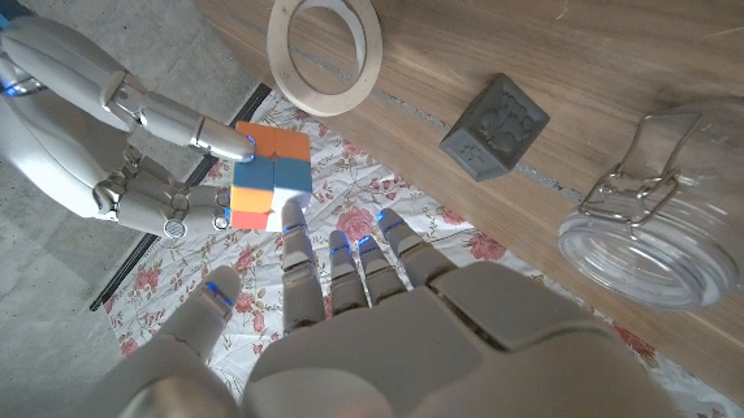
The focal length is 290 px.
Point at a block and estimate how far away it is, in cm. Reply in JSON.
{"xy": [497, 128], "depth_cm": 24.2}
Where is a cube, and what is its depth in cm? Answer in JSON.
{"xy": [293, 169], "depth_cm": 18.9}
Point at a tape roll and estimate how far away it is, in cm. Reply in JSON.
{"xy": [324, 104], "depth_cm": 29.2}
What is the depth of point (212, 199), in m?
0.23
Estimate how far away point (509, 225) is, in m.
0.46
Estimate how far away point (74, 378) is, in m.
1.10
